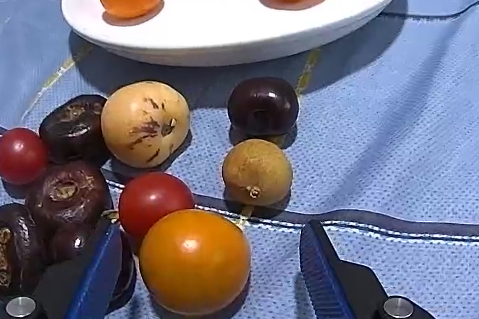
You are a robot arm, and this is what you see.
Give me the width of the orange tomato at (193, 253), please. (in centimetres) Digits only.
3.8
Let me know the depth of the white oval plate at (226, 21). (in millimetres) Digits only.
261
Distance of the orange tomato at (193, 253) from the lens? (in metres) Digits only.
0.124
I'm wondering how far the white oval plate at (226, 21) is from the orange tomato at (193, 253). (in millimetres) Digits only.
175
